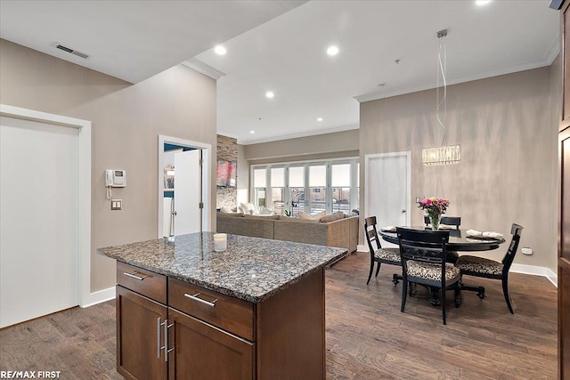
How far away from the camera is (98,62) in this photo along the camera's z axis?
107 inches

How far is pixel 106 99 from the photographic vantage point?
2.99 m

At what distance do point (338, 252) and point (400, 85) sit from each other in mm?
4199

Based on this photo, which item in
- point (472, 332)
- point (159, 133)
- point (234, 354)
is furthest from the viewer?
point (159, 133)

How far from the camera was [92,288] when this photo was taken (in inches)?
114

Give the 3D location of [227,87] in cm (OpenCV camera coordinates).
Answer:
(-105, -188, 476)

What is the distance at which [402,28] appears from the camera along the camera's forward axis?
3.02 m

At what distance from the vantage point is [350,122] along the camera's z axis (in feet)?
23.5

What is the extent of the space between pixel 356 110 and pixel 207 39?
4.50 meters

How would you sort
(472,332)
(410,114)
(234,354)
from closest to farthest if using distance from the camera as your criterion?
1. (234,354)
2. (472,332)
3. (410,114)

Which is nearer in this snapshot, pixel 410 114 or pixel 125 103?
pixel 125 103

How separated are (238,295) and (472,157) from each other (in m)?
4.76

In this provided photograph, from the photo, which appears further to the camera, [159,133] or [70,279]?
[159,133]

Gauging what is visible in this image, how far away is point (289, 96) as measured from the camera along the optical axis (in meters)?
5.23

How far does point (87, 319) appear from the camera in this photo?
8.43ft

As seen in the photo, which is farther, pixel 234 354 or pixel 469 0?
pixel 469 0

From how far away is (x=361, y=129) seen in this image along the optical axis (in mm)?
5379

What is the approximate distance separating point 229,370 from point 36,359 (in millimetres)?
1912

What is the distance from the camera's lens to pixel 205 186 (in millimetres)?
4078

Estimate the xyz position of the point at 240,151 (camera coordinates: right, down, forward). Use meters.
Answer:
(-1.63, -1.42, 9.62)

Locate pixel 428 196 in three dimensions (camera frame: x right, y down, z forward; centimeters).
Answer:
(259, 11, 469)

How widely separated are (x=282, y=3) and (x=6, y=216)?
10.2 feet

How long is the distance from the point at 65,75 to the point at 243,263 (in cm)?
289
